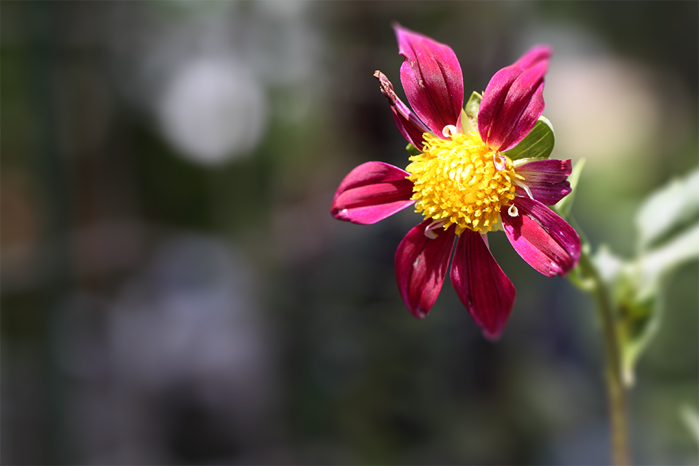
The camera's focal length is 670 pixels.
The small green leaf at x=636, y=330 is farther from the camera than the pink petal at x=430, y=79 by 1.3in.
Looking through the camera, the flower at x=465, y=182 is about 5.4in away.
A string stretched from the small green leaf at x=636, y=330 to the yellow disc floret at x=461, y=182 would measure 2.8in.
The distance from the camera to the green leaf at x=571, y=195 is 5.3in.
